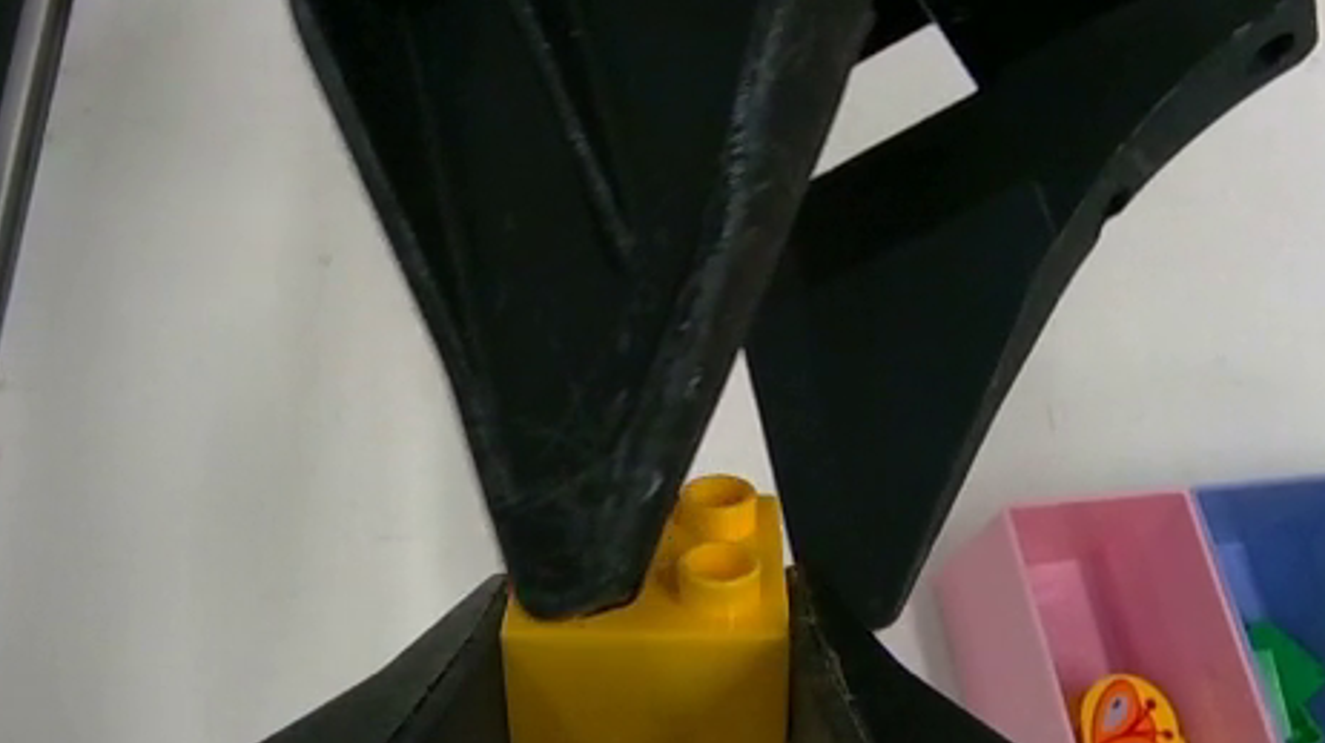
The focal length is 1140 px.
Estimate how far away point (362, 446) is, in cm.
43.2
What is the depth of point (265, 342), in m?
0.443
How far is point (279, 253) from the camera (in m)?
0.460
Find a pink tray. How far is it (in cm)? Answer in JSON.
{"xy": [1071, 595], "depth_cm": 45.4}
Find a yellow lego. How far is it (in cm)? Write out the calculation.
Pixel: (669, 681)
Opposite edges: (506, 622), (787, 622)
Apparent span = 787 - 506 = 281 px
Physical span ≈ 3.1 cm
Depth = focal length × physical span / apparent span = 1140 × 3.1 / 281 = 12.6 cm
